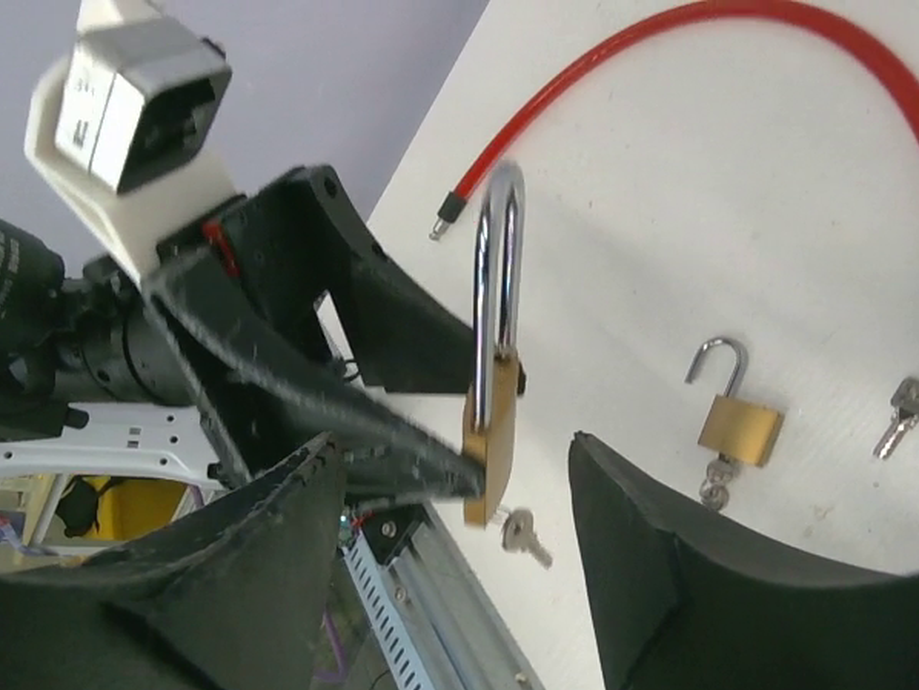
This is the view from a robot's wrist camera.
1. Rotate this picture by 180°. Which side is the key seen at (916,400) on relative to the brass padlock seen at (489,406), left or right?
left
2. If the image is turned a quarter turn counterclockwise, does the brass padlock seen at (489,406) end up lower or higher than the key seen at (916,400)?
lower
